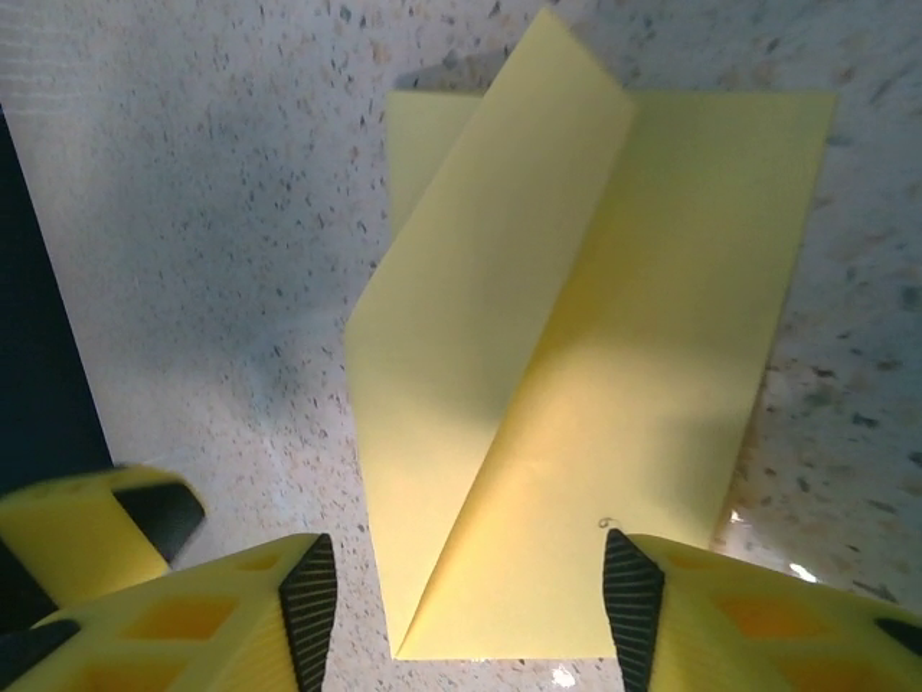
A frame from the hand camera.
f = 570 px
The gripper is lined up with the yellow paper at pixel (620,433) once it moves 1 inch to the right and 0 inches up.
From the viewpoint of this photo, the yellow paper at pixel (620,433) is 4 inches away.
